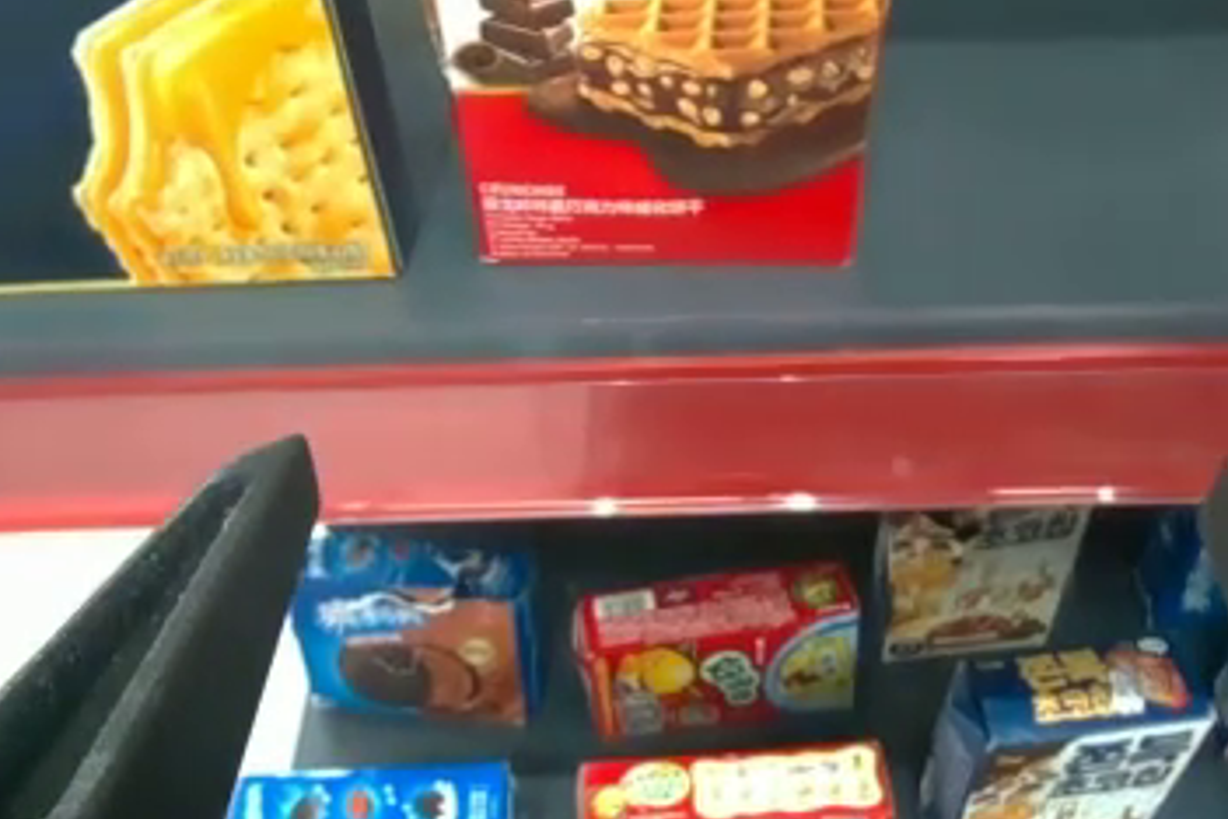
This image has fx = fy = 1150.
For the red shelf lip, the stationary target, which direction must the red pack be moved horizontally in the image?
right
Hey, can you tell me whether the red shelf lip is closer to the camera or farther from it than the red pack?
closer
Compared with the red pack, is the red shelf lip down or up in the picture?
up
